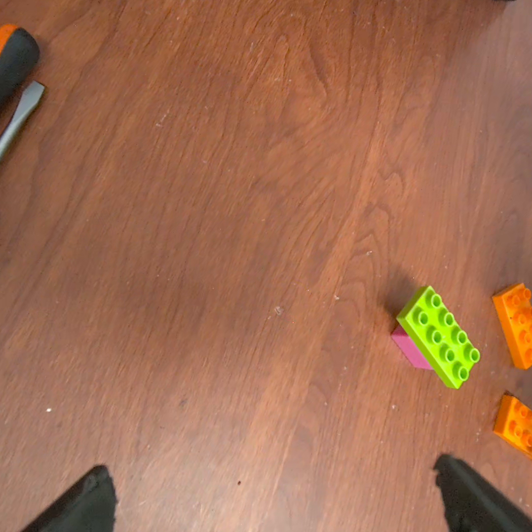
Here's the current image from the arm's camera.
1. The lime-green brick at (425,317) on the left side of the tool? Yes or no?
no
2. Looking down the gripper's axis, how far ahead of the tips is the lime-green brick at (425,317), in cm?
approximately 13.3 cm
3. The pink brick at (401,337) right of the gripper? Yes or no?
yes
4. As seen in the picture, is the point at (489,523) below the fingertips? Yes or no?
yes
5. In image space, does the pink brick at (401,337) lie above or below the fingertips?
above
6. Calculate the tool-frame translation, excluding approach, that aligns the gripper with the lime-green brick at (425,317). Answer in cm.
9.8 cm right and 3.7 cm down
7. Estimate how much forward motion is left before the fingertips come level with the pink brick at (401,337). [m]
approximately 0.137 m
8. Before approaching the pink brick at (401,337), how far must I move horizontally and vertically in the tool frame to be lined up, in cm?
8.6 cm right and 5.6 cm down
